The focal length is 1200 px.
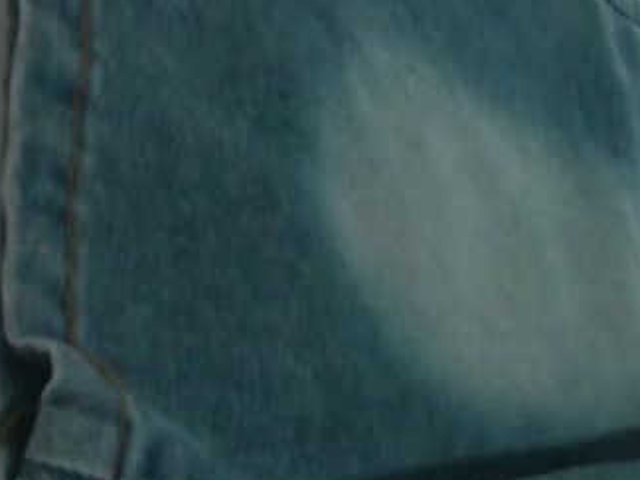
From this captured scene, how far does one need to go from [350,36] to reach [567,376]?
10.5cm

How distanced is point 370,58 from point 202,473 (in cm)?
13.2

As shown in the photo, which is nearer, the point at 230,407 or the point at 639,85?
the point at 230,407

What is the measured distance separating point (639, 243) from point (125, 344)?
0.681ft

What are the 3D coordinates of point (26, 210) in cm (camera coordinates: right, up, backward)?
(-5.0, 0.5, -20.9)

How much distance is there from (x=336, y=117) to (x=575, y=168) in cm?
10.5

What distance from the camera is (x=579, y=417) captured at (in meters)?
0.313

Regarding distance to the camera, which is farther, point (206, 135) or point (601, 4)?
point (601, 4)

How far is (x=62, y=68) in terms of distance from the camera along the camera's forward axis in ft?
0.744

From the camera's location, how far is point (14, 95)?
217 mm

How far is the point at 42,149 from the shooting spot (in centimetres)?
21.7

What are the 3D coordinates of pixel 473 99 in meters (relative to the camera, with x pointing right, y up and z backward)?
(0.042, 0.038, -0.332)

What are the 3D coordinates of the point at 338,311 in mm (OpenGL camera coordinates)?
(4, -15, -261)

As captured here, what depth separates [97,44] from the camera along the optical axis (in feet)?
0.771

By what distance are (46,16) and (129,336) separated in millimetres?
62

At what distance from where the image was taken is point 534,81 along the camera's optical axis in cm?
35.8

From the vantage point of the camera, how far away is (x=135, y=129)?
0.769ft

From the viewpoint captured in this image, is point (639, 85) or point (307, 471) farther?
point (639, 85)

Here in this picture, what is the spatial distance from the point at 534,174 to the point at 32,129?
167 mm

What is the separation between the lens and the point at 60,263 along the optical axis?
21.0 centimetres

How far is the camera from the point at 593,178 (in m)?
0.365
